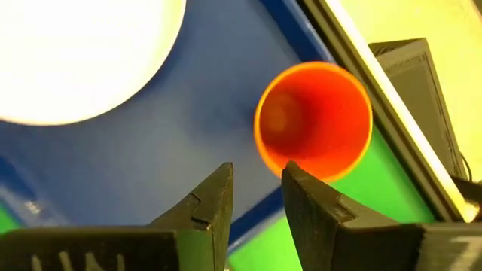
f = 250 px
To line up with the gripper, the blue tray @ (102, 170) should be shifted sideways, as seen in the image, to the right.
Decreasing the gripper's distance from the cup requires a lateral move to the right.
